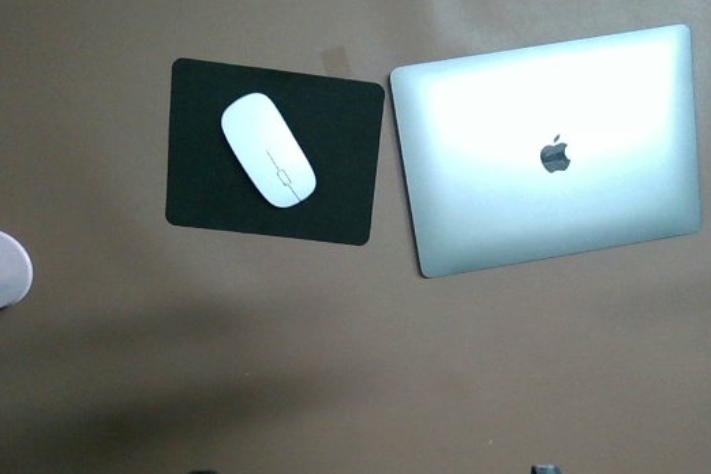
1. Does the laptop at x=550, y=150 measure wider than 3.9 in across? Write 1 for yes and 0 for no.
1
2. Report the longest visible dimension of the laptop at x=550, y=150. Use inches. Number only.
11.9
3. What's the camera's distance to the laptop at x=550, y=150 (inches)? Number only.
21.1
